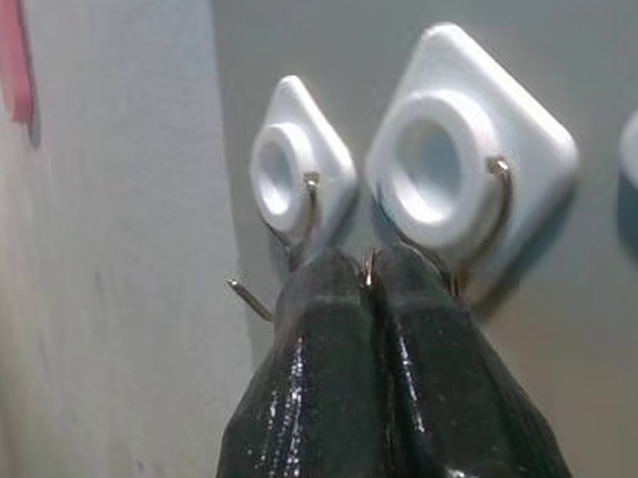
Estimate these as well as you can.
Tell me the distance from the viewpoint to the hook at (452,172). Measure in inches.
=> About 4.5 inches.
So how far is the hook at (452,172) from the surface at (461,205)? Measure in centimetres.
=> About 0.7 centimetres.
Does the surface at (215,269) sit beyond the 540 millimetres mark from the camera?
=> Nope.
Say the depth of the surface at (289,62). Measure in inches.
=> About 6.6 inches.
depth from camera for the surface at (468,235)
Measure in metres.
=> About 0.113 metres.
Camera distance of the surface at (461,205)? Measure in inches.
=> About 4.4 inches.
